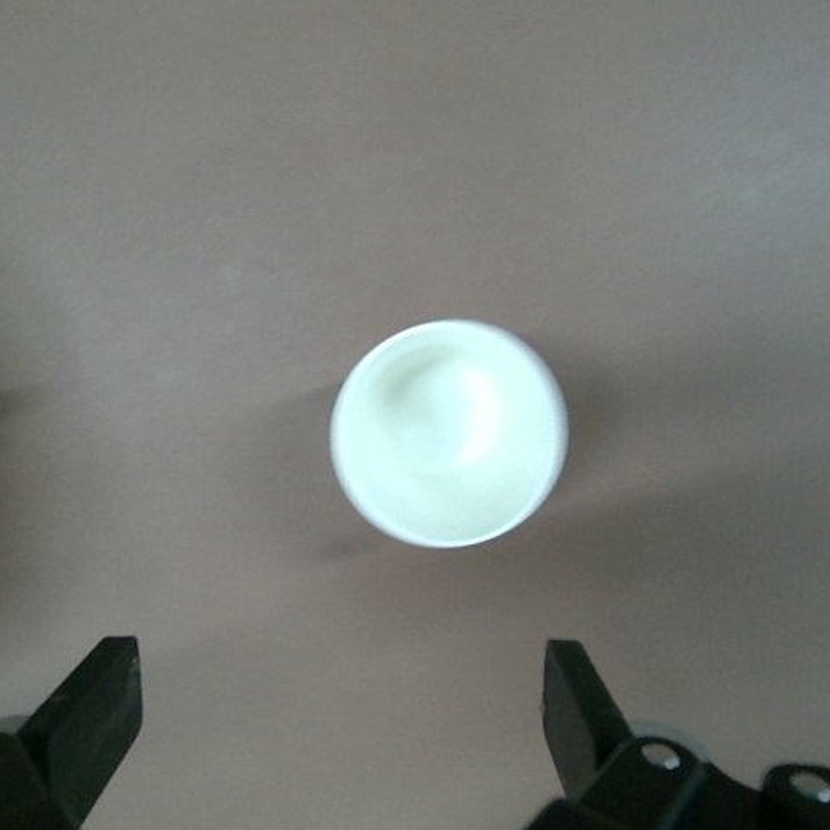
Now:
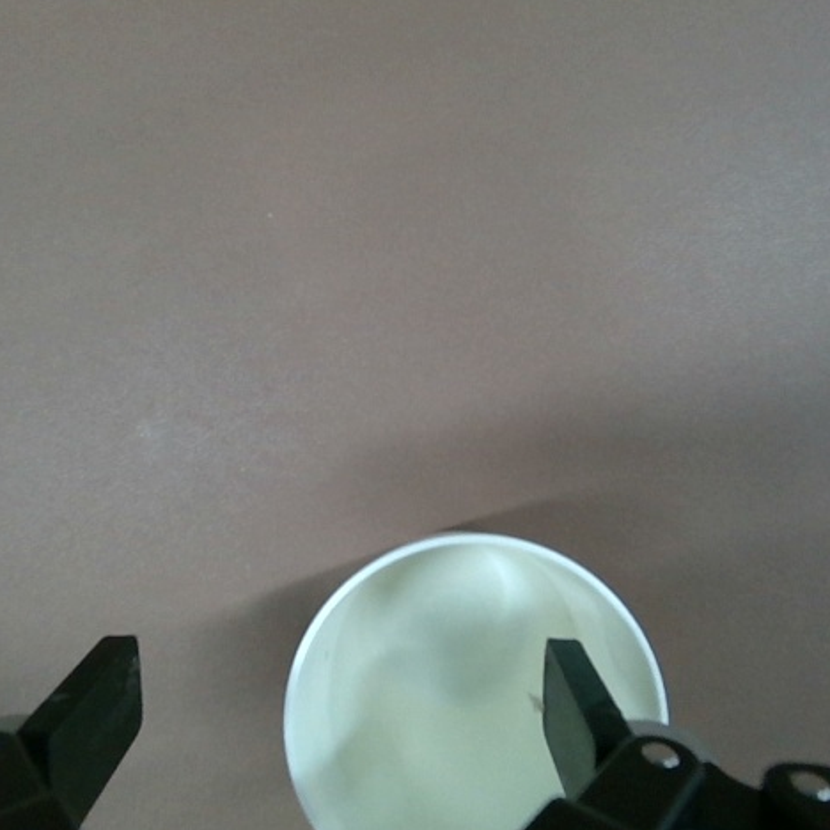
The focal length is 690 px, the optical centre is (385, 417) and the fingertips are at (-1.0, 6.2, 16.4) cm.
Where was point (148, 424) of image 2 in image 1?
[228, 267]
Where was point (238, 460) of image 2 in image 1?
[293, 296]
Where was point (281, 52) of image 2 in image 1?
out of view
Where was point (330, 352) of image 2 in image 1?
[364, 221]
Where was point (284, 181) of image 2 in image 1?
[334, 90]
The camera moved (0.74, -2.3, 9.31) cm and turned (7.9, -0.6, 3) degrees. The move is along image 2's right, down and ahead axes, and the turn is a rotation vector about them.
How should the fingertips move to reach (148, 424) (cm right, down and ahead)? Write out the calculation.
In image 1: (228, 267)
Lens distortion: small
Without the rotation = (228, 267) rotated by (-7.9, 0.6, -3) degrees = (234, 373)
Disparity in x = 234 − 148 = 86 px
Pixels from centre = 234 − 385 = -151 px
Depth = (focal length × move right − pixels from centre × move ahead) ÷ disparity = (690 × 0.74 − (-151) × 9.31) ÷ 86 = (510.6 − (-1405.81)) ÷ 86 = 1916.41 ÷ 86 = 22.3 cm
Right of the camera = (x − centre x) × depth ÷ focal length = (148 − 385) × 22.3 ÷ 690 = -7.7 cm
Down from the camera = (y − centre y) × depth ÷ focal length = (424 − 417) × 22.3 ÷ 690 = 0.2 cm
Offset = (right, down, depth) − fingertips = (-7.7, 0.2, 22.3) − (-1.0, 6.2, 16.4) = (-6.7, -6.0, 5.9) cm
Between the fingers? no
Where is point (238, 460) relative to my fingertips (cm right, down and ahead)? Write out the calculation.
In image 1: (293, 296)
Lens distortion: small
Without the rotation = (293, 296) rotated by (-7.9, 0.6, -3) degrees = (298, 397)
Disparity in y = 397 − 460 = -63 px
Pixels from centre = 397 − 417 = -20 px
Depth = (focal length × move down − pixels from centre × move ahead) ÷ disparity = (690 × (-2.3) − (-20) × 9.31) ÷ (-63) = (-1587 − (-186.2)) ÷ (-63) = -1400.8 ÷ (-63) = 22.2 cm
Right of the camera = (x − centre x) × depth ÷ focal length = (238 − 385) × 22.2 ÷ 690 = -4.7 cm
Down from the camera = (y − centre y) × depth ÷ focal length = (460 − 417) × 22.2 ÷ 690 = 1.4 cm
Offset = (right, down, depth) − fingertips = (-4.7, 1.4, 22.2) − (-1.0, 6.2, 16.4) = (-3.7, -4.8, 5.8) cm
Between the fingers? no
